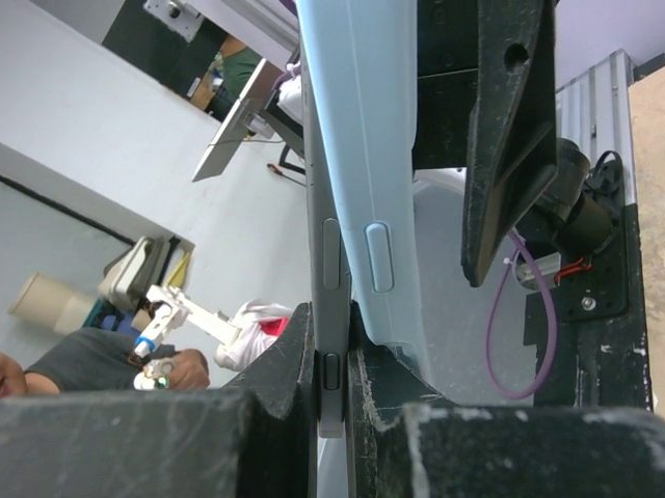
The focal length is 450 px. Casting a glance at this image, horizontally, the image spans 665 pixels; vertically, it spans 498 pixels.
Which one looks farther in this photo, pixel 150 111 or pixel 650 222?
pixel 150 111

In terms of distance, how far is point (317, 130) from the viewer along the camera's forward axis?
0.079 metres

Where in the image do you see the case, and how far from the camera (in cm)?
(368, 156), 7.6 cm

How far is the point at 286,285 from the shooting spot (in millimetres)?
2901

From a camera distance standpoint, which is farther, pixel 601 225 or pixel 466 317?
pixel 466 317

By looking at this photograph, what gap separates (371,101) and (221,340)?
1028mm

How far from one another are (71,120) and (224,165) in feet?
5.252

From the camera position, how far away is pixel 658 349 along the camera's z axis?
38.8 cm

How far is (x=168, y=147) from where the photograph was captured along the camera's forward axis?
2.700 meters

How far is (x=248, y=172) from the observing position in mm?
2977

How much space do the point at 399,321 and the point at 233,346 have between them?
98.1 cm

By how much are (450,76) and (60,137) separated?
106.25 inches

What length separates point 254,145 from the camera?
3063 millimetres

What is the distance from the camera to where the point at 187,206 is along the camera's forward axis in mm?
2663

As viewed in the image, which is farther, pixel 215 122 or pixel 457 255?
pixel 215 122

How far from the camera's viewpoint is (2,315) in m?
2.227

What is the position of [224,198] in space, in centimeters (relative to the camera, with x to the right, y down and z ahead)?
(-66.9, -31.3, 281.9)

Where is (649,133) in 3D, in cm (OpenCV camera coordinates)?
(36.3, -13.2, 50.8)
